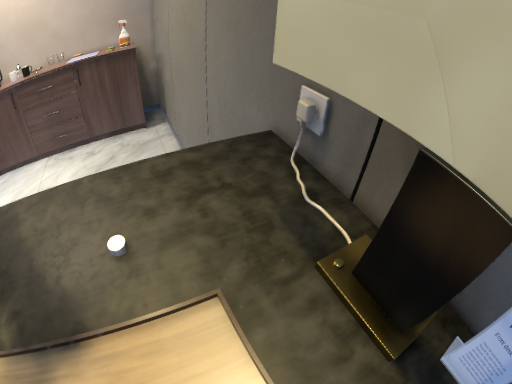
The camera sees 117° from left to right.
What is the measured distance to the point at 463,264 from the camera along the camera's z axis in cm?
17.0

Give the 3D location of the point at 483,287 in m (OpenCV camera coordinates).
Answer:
(0.331, 0.139, 0.241)

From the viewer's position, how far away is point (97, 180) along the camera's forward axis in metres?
0.47

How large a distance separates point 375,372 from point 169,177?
48.8 cm

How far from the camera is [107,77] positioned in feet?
5.93

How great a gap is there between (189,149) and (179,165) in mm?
66

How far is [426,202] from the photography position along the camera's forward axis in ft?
0.65

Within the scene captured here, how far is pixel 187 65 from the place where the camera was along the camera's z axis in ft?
4.13

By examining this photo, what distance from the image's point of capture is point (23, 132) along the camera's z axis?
1.60 m

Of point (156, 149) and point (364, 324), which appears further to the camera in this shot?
point (156, 149)

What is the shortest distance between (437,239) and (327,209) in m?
0.26

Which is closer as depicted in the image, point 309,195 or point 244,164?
point 309,195

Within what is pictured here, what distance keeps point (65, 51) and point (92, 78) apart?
2.071ft

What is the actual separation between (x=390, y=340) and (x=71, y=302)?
44.0 centimetres

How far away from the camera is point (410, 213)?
219 millimetres

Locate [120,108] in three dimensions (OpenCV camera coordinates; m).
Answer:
(-1.280, -0.789, 2.053)

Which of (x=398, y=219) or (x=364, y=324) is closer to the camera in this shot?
(x=398, y=219)

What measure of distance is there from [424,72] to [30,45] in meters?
3.03

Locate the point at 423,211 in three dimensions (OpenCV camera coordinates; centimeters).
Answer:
(16.1, 1.9, 20.4)

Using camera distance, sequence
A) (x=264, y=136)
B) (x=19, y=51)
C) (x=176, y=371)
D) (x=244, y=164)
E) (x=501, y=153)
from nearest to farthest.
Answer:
(x=501, y=153), (x=176, y=371), (x=244, y=164), (x=264, y=136), (x=19, y=51)

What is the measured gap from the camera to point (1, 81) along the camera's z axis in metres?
1.46

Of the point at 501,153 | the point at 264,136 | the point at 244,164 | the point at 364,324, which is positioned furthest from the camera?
the point at 264,136

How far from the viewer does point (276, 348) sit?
0.863 ft
